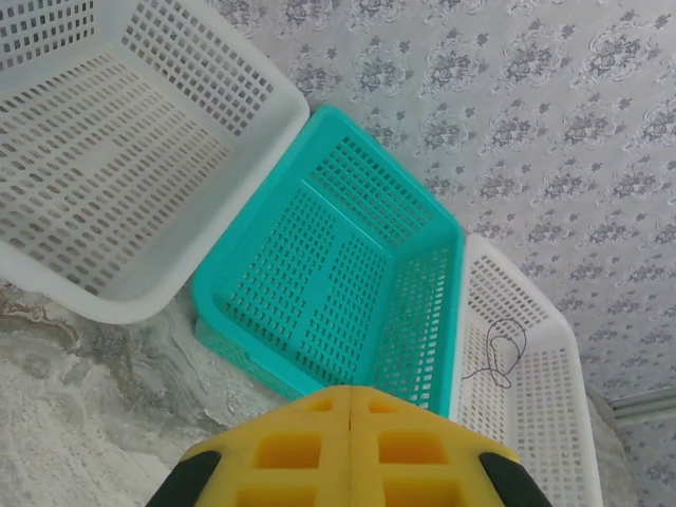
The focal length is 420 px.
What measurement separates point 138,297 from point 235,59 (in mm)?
318

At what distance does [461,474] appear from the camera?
0.191ft

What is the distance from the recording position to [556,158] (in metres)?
0.543

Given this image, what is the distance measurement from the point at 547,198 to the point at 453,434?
59.6cm

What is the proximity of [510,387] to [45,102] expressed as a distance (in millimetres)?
703

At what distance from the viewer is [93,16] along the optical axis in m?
0.433

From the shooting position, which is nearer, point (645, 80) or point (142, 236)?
point (142, 236)

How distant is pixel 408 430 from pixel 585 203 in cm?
61.7

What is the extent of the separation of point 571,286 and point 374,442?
74.0 centimetres

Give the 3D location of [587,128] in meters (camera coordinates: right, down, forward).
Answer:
(0.302, -0.156, 0.507)

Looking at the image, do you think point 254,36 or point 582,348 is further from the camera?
point 582,348

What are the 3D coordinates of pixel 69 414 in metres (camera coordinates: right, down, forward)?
(-0.197, 0.115, 0.294)

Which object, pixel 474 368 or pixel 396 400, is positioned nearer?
pixel 396 400

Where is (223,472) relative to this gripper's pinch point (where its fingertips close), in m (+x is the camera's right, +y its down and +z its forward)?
(-0.018, -0.004, -0.034)

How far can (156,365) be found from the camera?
13.66 inches

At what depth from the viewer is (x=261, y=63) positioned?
1.522ft

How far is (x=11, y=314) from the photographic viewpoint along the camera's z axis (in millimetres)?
300

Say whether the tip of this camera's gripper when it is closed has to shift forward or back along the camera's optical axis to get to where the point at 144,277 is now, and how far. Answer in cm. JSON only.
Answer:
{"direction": "forward", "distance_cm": 23.4}

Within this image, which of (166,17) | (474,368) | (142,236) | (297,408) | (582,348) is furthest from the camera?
(582,348)

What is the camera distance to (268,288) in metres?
0.454

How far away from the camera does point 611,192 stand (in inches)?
22.13

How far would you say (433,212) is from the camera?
1.897 feet

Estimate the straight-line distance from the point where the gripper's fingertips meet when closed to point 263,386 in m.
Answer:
0.330

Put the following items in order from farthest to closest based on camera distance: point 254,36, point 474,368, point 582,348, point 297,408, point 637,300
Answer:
point 582,348
point 637,300
point 474,368
point 254,36
point 297,408

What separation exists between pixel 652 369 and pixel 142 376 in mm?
926

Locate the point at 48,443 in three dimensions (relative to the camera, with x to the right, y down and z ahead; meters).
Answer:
(-0.201, 0.129, 0.279)

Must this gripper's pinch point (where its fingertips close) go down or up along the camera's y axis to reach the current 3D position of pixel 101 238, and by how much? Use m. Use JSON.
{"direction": "up", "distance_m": 0.049}
